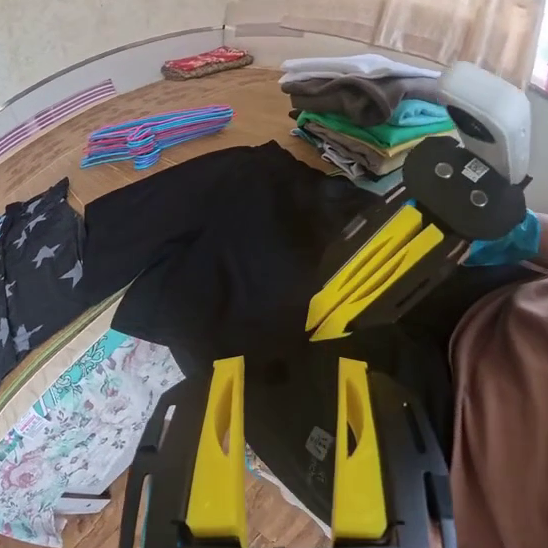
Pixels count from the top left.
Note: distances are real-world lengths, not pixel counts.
How much distance lies between the spot at (x=342, y=192) and the spot at (x=465, y=402), point to point? No need to be exact. Tell me briefly. Answer: Close to 43 cm.
What's the z-distance of the spot at (x=342, y=192) from the camera? No need to be exact. Tell me briefly. Answer: 53 cm.
What is the depth value of the spot at (x=322, y=168)? No need to be exact. Tell me briefly. Answer: Depth: 73 cm.
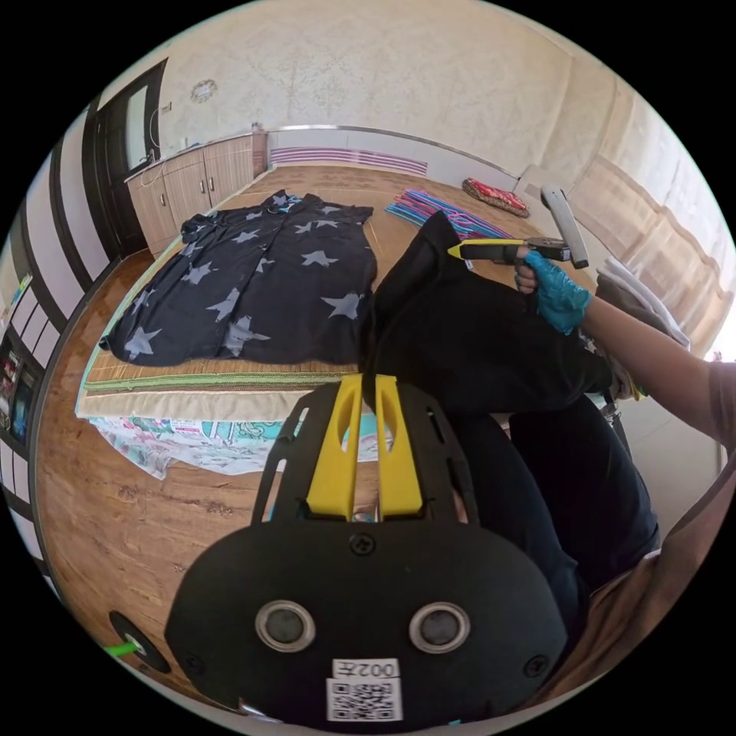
How much distance lies between the spot at (x=517, y=470) and the spot at (x=462, y=212), point to point? No need to be exact. Tell me briefly. Answer: Close to 80 cm.
What's the z-distance of the spot at (x=468, y=226) from the camera? No need to be exact. Tell me briefly. Answer: 51 cm.
What is the depth value of the spot at (x=386, y=221)? No need to be exact. Tell me briefly. Answer: Depth: 61 cm.
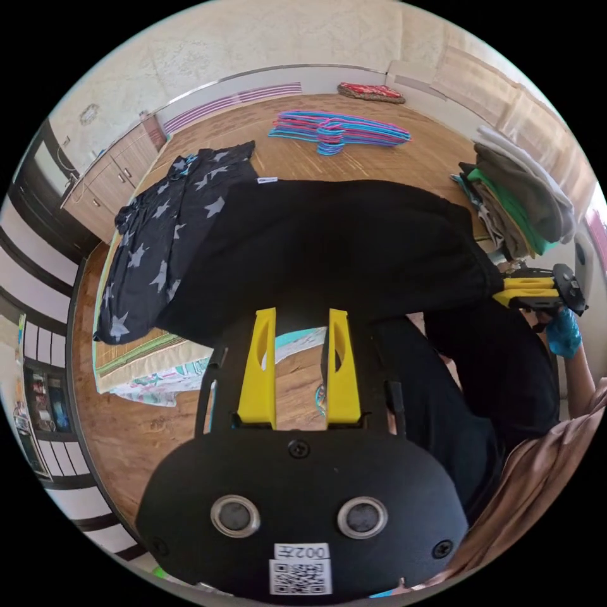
How much distance lies between the spot at (x=430, y=251) and the spot at (x=409, y=169), point to point? No need to be exact. Tell me briefly. Answer: Close to 40 cm.
What's the z-distance of the spot at (x=313, y=298) from the camera? No need to be exact. Tell me briefly. Answer: 26 cm.
What is the depth value of the spot at (x=370, y=161)? No need to be exact. Tell me briefly. Answer: Depth: 42 cm.
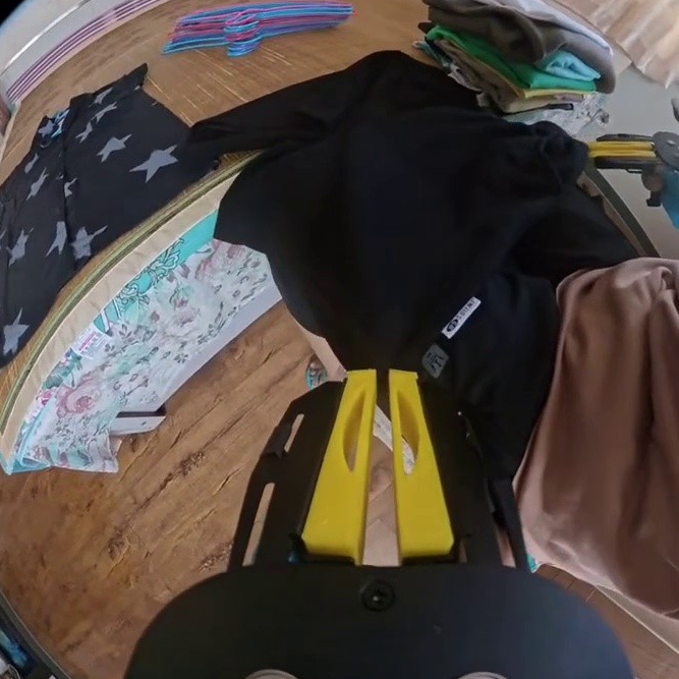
How much distance lies between the spot at (x=571, y=250) and the spot at (x=578, y=426), point to point? No need to be exact. Tell me briefly. Answer: Close to 23 cm.
What's the z-distance of the spot at (x=504, y=355) from the camera? No need to be exact. Tell me briefly. Answer: 23 cm.
What is the depth value of the spot at (x=509, y=309)? No need to be exact. Tell me briefly. Answer: Depth: 24 cm.
